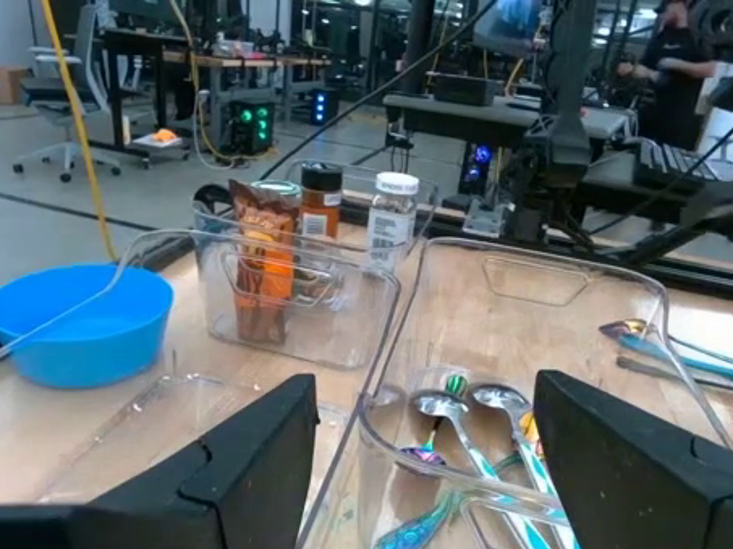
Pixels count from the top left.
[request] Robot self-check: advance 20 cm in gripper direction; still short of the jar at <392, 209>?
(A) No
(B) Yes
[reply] B
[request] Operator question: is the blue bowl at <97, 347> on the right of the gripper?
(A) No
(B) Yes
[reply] A
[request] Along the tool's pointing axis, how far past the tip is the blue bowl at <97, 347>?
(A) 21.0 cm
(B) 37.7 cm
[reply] A
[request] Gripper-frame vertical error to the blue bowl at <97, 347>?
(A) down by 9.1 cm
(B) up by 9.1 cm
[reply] A
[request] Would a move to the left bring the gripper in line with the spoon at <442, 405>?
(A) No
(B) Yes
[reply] A
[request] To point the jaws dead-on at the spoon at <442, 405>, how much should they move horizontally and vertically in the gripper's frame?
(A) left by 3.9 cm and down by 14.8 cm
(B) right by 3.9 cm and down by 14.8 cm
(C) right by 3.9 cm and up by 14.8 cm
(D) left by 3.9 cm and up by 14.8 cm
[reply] B
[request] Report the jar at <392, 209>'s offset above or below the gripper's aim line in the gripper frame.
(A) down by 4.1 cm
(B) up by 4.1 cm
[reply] A
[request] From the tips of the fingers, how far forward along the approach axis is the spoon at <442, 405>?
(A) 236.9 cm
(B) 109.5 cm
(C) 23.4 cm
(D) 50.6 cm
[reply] C
